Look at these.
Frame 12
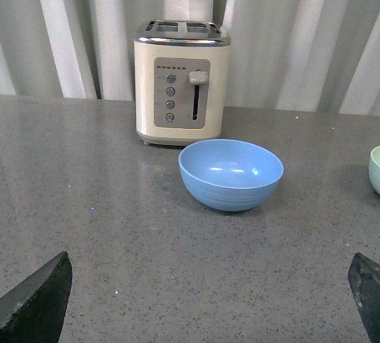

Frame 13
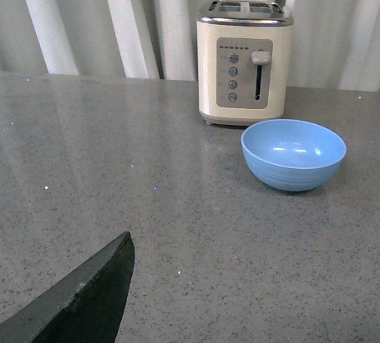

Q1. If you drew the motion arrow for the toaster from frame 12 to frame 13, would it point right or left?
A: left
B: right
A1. B

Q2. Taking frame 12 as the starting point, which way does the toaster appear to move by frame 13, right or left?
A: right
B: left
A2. A

